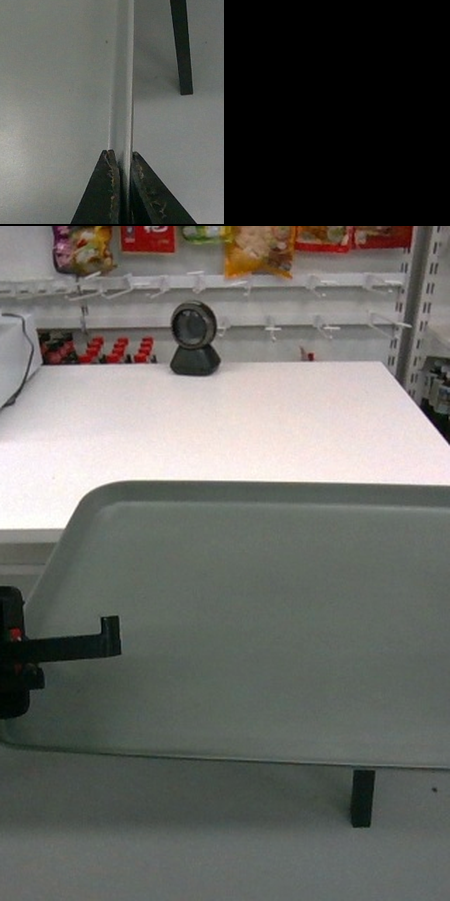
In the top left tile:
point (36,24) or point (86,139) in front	Point (86,139)
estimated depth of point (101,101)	11.5 cm
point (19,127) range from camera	11.9 cm
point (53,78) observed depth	12.2 cm
